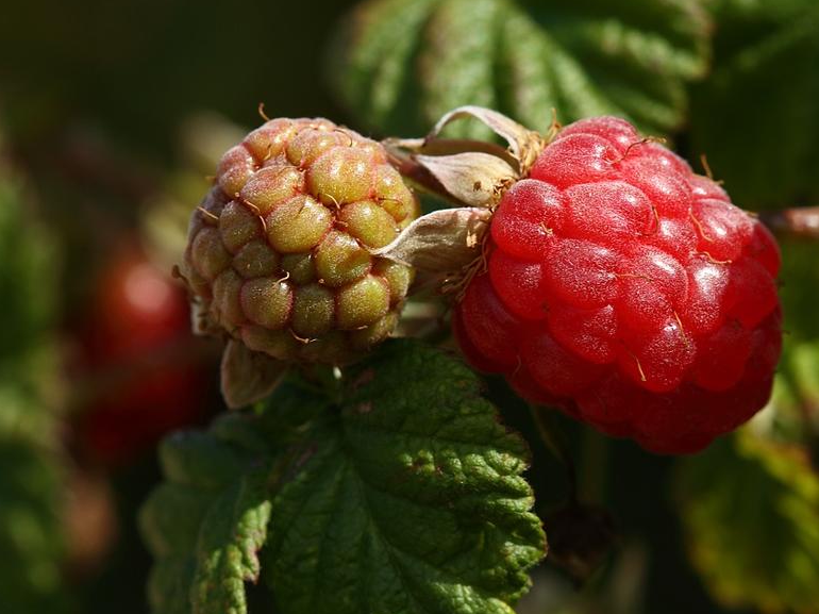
The straight-line distance between the ripe red raspberry @ (627, 293) and the unripe green raspberry @ (301, 243) is 18 millimeters.
The straight-line distance between pixel (681, 201) and the green leaf @ (415, 549) is 25 millimeters.
distance from pixel (263, 203) to pixel (236, 229) is roughly 2 millimeters
Along the camera's viewing axis, the green leaf @ (415, 549) is 124 millimeters out.
Judging by eye, the unripe green raspberry @ (301, 243) is 120 millimeters from the camera.
In this image, the depth of the ripe red raspberry @ (627, 293) is roughly 120 millimeters.
Depth-wise, of pixel (751, 89) and pixel (236, 229), the nearer is pixel (236, 229).
